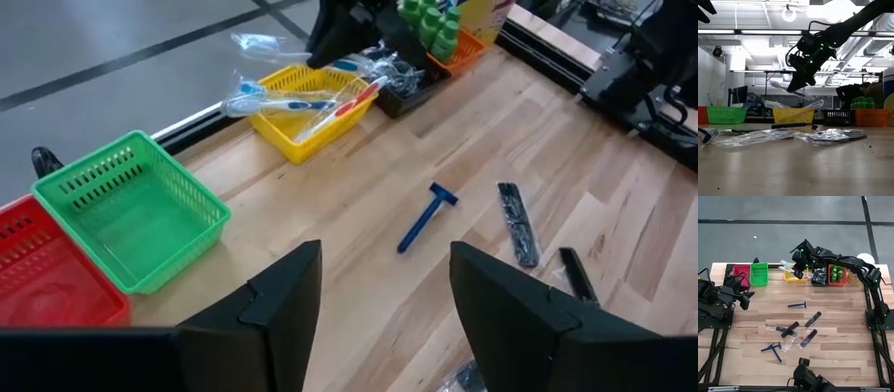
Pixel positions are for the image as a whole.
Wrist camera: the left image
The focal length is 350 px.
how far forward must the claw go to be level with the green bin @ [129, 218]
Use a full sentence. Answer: Ignoring sideways offset, the green bin @ [129, 218] is ahead of the fingertips along the approach axis by 253 mm.
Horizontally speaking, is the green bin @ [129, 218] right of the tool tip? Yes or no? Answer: No.
